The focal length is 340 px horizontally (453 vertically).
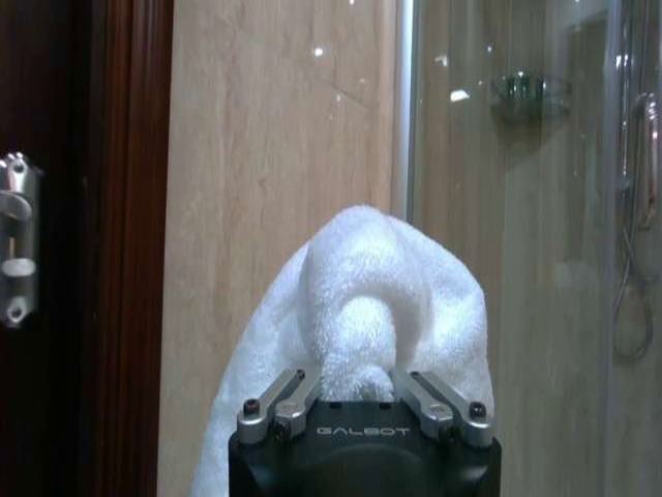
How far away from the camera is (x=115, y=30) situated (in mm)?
362

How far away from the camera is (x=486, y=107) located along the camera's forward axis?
2.216 ft

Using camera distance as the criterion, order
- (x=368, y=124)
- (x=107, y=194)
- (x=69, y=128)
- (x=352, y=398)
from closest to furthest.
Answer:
(x=352, y=398) → (x=107, y=194) → (x=69, y=128) → (x=368, y=124)

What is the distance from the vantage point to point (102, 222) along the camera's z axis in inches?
14.15

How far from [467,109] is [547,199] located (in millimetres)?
216

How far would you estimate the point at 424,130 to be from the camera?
0.767m

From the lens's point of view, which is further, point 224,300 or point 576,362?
point 576,362

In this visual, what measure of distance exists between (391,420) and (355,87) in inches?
24.11

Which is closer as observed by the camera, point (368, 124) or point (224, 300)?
point (224, 300)

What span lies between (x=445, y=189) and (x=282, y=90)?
385mm

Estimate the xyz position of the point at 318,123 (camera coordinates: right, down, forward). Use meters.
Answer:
(-0.032, -0.168, 0.596)

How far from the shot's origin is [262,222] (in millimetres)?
513

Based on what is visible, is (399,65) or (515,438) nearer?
(515,438)

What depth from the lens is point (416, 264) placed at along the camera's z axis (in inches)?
7.95

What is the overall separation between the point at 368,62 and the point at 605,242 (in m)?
0.489

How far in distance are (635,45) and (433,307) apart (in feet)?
1.933

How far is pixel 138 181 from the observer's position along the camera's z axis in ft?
1.223

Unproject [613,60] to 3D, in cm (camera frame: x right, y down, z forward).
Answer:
(44.5, -22.7, 53.9)

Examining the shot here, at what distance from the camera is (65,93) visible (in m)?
0.409

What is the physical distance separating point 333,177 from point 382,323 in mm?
476

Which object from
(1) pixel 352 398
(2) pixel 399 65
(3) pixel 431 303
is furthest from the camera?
(2) pixel 399 65

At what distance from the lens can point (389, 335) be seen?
0.556 feet

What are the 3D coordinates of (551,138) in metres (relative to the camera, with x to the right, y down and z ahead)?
(0.381, -0.147, 0.591)
